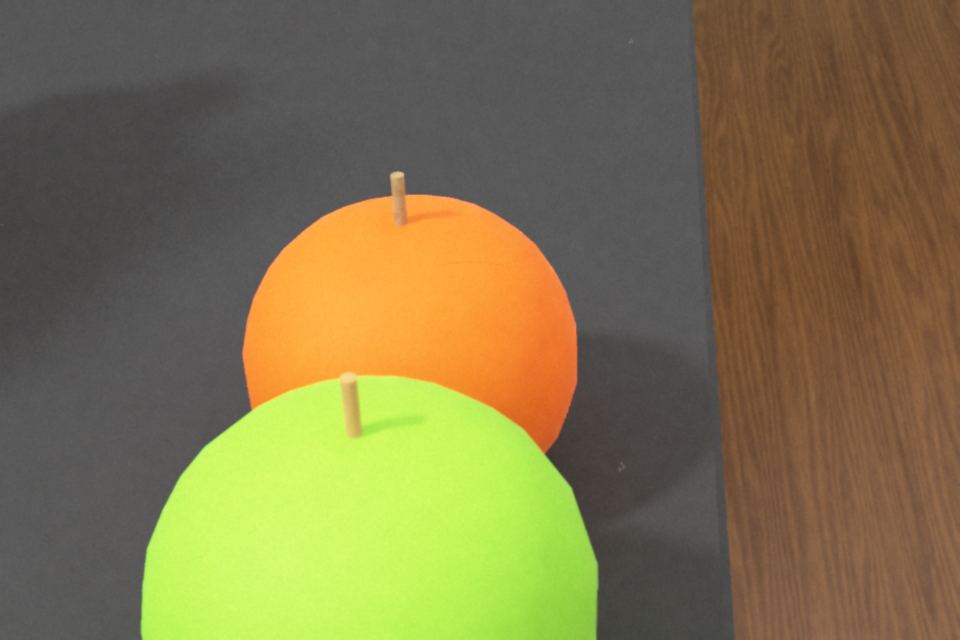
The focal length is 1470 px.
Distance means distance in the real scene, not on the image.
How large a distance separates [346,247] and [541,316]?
0.125 ft

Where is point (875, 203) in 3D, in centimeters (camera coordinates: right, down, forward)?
(52.1, -15.3, 192.9)

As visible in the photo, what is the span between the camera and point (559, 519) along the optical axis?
0.217 m

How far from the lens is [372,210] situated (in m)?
0.280

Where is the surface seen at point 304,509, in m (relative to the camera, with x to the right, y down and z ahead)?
(-0.024, 0.026, 0.204)

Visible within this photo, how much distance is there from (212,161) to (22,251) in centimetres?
6.5

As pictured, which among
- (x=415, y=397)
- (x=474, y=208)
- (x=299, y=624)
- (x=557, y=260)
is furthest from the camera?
(x=557, y=260)

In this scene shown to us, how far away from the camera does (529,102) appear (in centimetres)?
45.5

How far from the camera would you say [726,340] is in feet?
5.520

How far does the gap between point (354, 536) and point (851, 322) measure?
1.568m

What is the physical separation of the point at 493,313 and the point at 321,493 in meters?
0.069

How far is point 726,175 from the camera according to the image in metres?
2.009

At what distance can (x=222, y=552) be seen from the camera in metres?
0.205

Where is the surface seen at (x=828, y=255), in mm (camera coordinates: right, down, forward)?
(434, -80, 1827)

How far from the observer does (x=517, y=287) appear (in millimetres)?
270

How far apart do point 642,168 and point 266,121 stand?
119mm

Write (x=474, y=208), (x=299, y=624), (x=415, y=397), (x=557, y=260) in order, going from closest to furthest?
(x=299, y=624), (x=415, y=397), (x=474, y=208), (x=557, y=260)

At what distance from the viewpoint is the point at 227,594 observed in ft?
0.664

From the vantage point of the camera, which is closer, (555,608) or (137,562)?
(555,608)

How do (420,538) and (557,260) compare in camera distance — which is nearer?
(420,538)

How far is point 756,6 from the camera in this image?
98.47 inches

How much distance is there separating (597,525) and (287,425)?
0.309 feet
